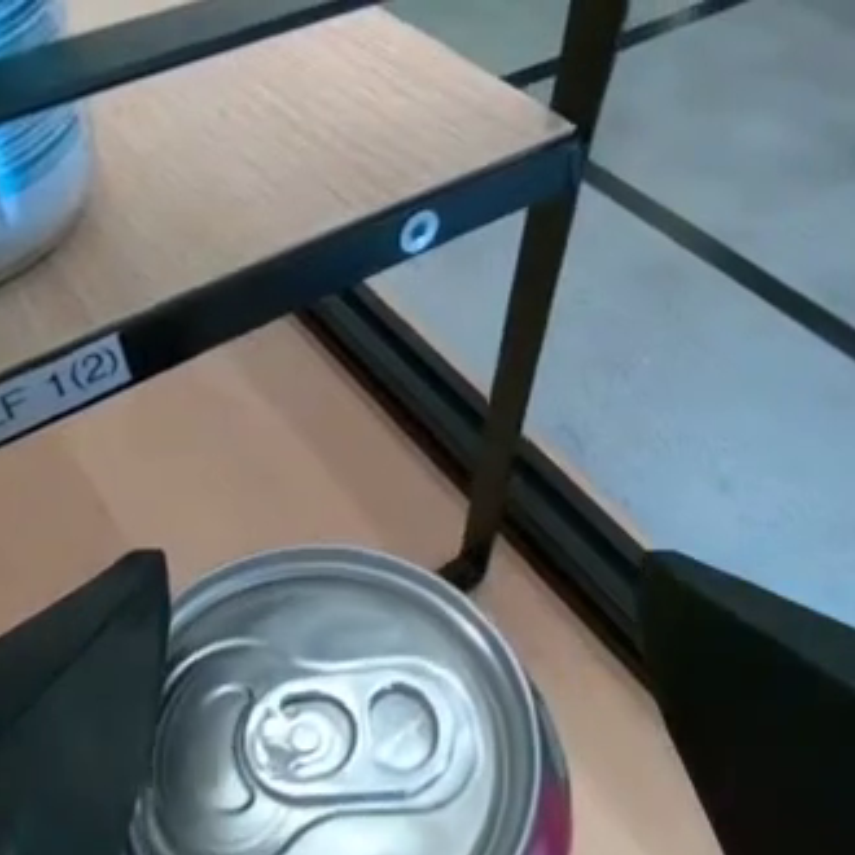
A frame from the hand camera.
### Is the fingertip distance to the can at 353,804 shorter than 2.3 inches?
yes

